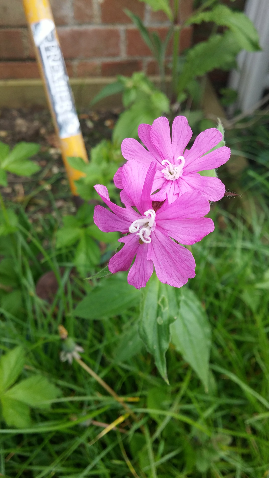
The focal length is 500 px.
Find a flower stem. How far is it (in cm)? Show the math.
Location: (105, 387)
Opposite edges: (74, 358), (137, 418)
Span in the image = sqrt((137 - 74)^2 + (418 - 358)^2) = 87 px
True span ≈ 4.5 cm
Distance from the camera = focal length * true span / span in the image = 500 * 4.5 / 87 = 25.9 cm
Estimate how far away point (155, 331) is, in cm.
20.3
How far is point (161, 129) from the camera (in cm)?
18.7
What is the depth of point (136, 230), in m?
0.180
